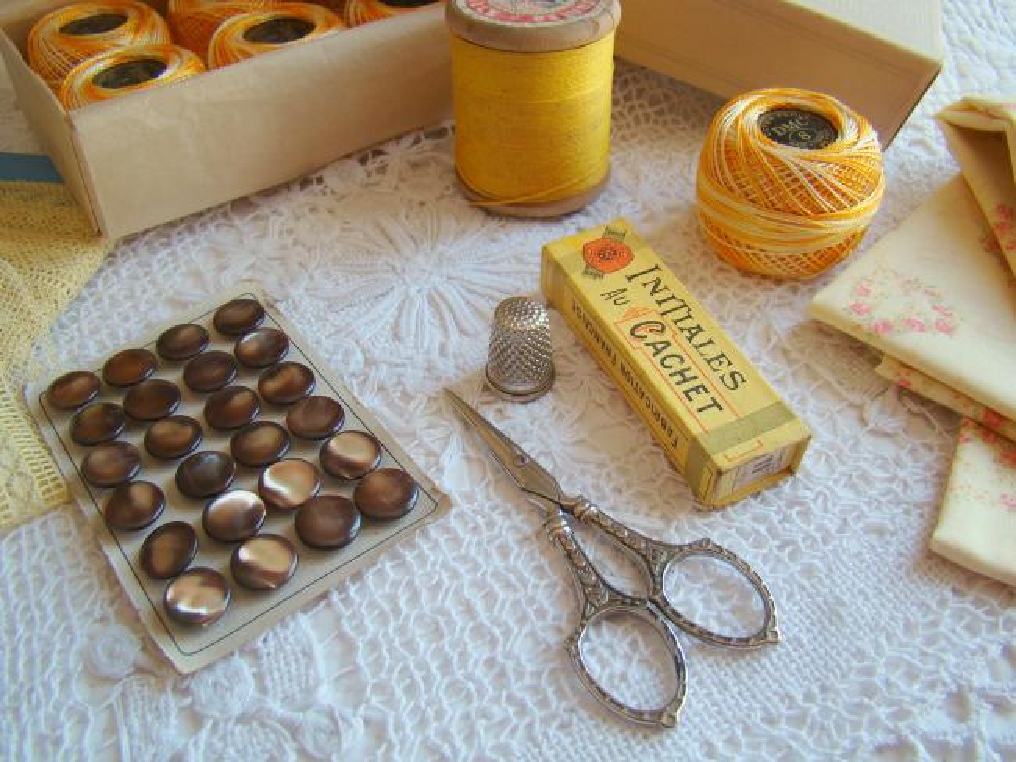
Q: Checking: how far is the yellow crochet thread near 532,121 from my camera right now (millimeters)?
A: 396mm
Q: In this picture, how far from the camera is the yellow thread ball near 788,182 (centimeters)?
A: 37.2cm
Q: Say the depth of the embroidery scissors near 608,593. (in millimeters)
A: 321mm
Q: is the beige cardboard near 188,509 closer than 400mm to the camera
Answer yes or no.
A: yes
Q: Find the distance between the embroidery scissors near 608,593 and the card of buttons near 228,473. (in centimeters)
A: 9.6cm
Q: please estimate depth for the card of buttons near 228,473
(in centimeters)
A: 33.8cm
